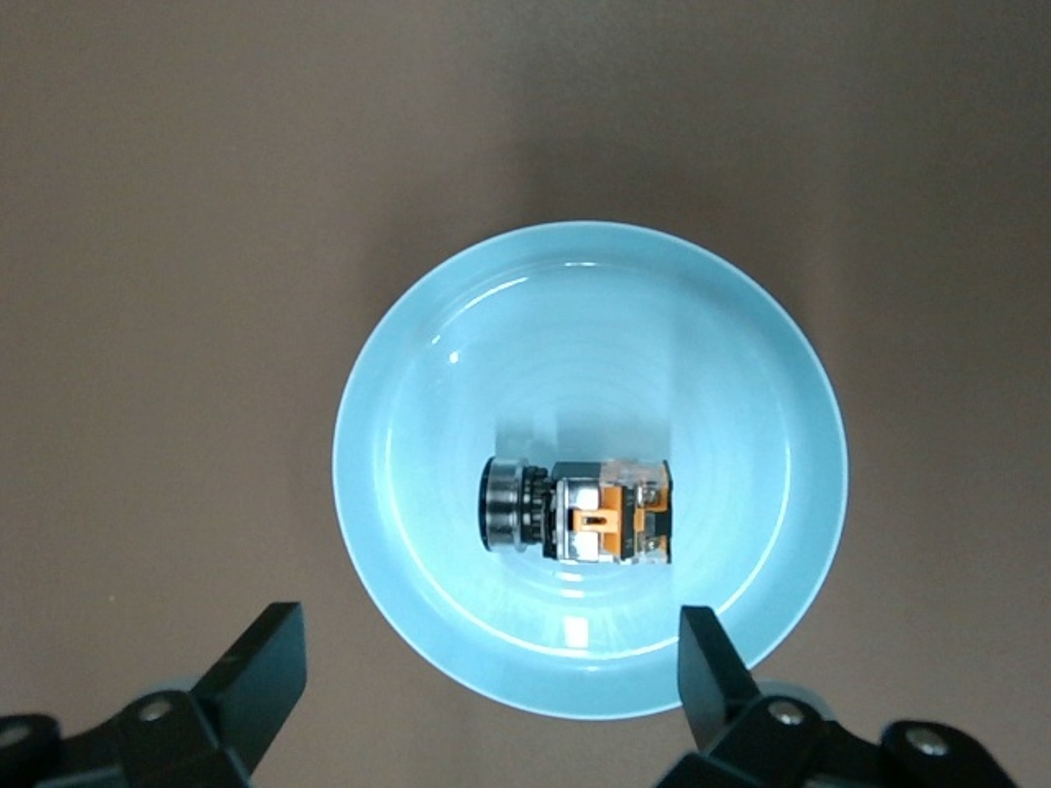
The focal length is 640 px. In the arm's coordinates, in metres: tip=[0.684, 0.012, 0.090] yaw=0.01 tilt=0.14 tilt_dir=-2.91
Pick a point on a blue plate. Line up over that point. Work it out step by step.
Blue plate: at (411, 361)
Going straight down, the gripper lands at: (525, 557)
Error right in the picture ~ -0.044 m
Error up in the picture ~ 0.068 m
Picture right, in the arm's axes = (cos(yaw), sin(yaw)) = (cos(0.01), sin(0.01)) = (1.000, 0.010)
Picture up, in the arm's axes = (-sin(yaw), cos(yaw)) = (-0.010, 1.000)
Move = error right * picture right + error up * picture up = -0.044 * (1.000, 0.010) + 0.068 * (-0.010, 1.000) = (-0.045, 0.068) m
Goal = tip + move = (0.684, 0.012) + (-0.045, 0.068) = (0.639, 0.080) m
Distance to move = sqrt((-0.045)**2 + 0.068**2) = 0.082 m
Already lined up (within 0.02 m)? 0.082 >= 0.02, so no
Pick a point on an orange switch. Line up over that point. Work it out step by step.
Orange switch: at (575, 513)
Going straight down, the gripper lands at: (525, 557)
Error right in the picture ~ 0.018 m
Error up in the picture ~ 0.019 m
Picture right, in the arm's axes = (cos(yaw), sin(yaw)) = (cos(0.01), sin(0.01)) = (1.000, 0.010)
Picture up, in the arm's axes = (-sin(yaw), cos(yaw)) = (-0.010, 1.000)
Move = error right * picture right + error up * picture up = 0.018 * (1.000, 0.010) + 0.019 * (-0.010, 1.000) = (0.018, 0.019) m
Goal = tip + move = (0.684, 0.012) + (0.018, 0.019) = (0.702, 0.031) m
Distance to move = sqrt(0.018**2 + 0.019**2) = 0.026 m
Already lined up (within 0.02 m)? 0.026 >= 0.02, so no
